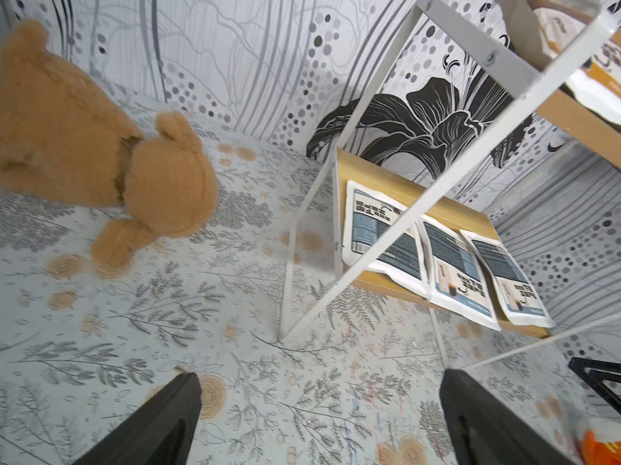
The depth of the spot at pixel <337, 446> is 30 cm.
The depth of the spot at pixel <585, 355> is 60 cm.
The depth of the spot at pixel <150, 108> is 50 cm.
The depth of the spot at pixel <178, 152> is 32 cm.
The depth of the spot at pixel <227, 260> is 38 cm.
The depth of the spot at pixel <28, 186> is 30 cm.
